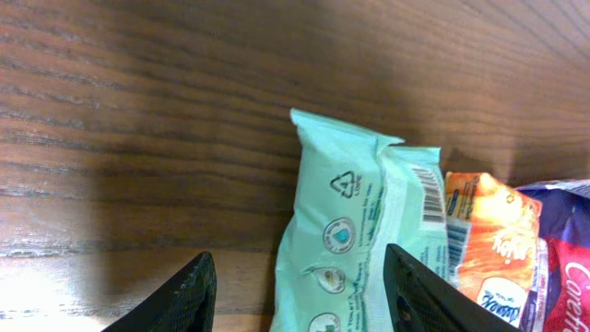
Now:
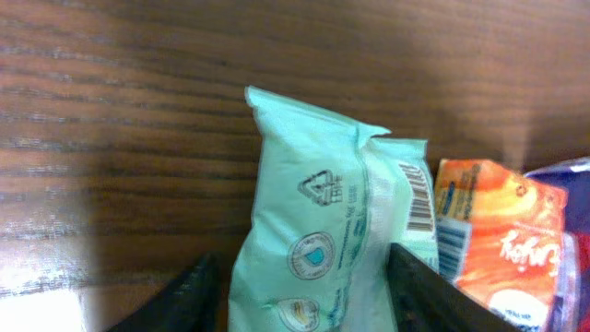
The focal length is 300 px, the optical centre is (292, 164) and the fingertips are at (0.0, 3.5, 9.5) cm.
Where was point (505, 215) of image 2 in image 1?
[497, 217]
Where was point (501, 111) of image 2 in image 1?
[492, 136]
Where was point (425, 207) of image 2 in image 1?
[436, 203]
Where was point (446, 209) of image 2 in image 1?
[451, 211]
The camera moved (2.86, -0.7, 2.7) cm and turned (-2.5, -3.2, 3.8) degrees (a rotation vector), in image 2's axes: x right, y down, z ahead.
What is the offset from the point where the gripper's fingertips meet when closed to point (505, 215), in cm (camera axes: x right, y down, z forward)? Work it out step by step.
In image 1: (497, 217)
Lens distortion: small
Without the rotation = (497, 217) rotated by (2.5, 3.2, -3.8) degrees = (524, 191)
Disparity in y = 191 − 215 = -24 px
Pixels from centre = 191 − 164 = 27 px
Depth = (focal length × move down − pixels from centre × move ahead) / disparity = (300 × (-0.7) − 27 × 2.7) / (-24) = (-210 − 72.9) / (-24) = -282.9 / (-24) = 11.8 cm
Right of the camera = (x − centre x) × depth / focal length = (505 − 292) × 11.8 / 300 = 8.4 cm
Down from the camera = (y − centre y) × depth / focal length = (215 − 164) × 11.8 / 300 = 2.0 cm
Offset = (right, down, depth) − fingertips = (8.4, 2.0, 11.8) − (0.0, 3.5, 9.5) = (8.4, -1.5, 2.3) cm
Between the fingers? no
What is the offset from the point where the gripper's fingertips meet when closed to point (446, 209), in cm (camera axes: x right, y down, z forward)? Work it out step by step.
In image 1: (451, 211)
Lens distortion: small
Without the rotation = (451, 211) rotated by (2.5, 3.2, -3.8) degrees = (475, 188)
Disparity in x = 475 − 446 = 29 px
Pixels from centre = 475 − 292 = 183 px
Depth = (focal length × move right − pixels from centre × move ahead) / disparity = (300 × 2.86 − 183 × 2.7) / 29 = (858 − 494.1) / 29 = 363.9 / 29 = 12.5 cm
Right of the camera = (x − centre x) × depth / focal length = (446 − 292) × 12.5 / 300 = 6.4 cm
Down from the camera = (y − centre y) × depth / focal length = (209 − 164) × 12.5 / 300 = 1.9 cm
Offset = (right, down, depth) − fingertips = (6.4, 1.9, 12.5) − (0.0, 3.5, 9.5) = (6.4, -1.6, 3.0) cm
Between the fingers? no
